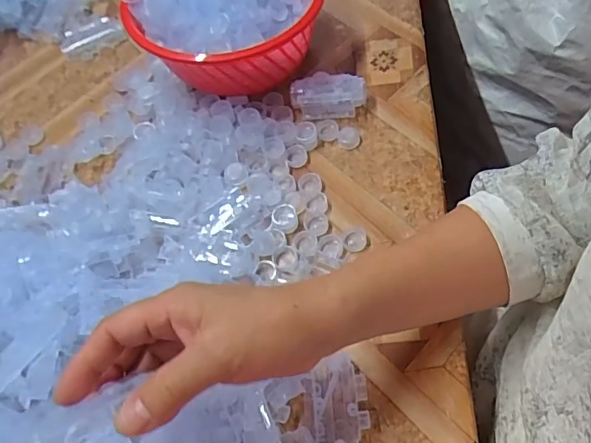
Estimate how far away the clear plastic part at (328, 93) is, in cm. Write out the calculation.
Edges: (290, 98), (367, 93)
Physical size: about 7.3 cm
Apparent size = sqrt((367 - 290)^2 + (98 - 93)^2) = 77 px
Focal length: about 510 px
Depth = focal length * physical size / apparent size = 510 * 7.3 / 77 = 48.4 cm
